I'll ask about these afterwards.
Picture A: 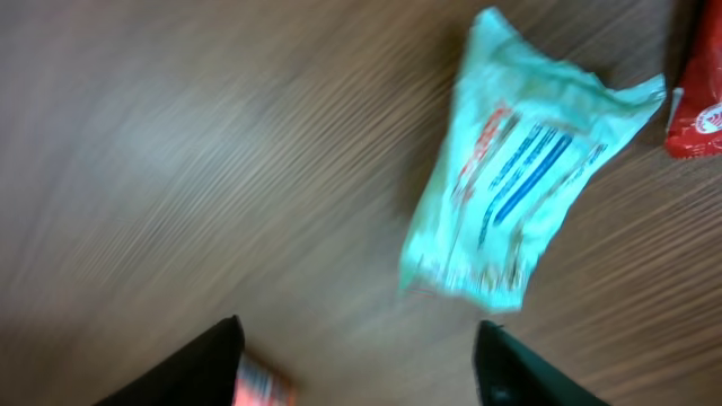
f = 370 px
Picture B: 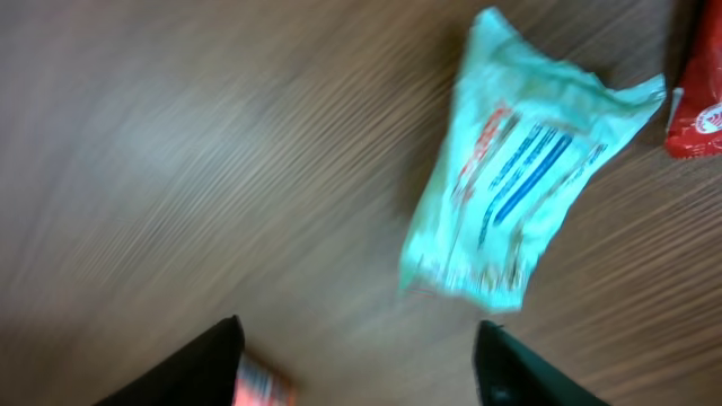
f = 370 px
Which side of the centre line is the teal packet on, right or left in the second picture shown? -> Right
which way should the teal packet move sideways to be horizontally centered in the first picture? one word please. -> Left
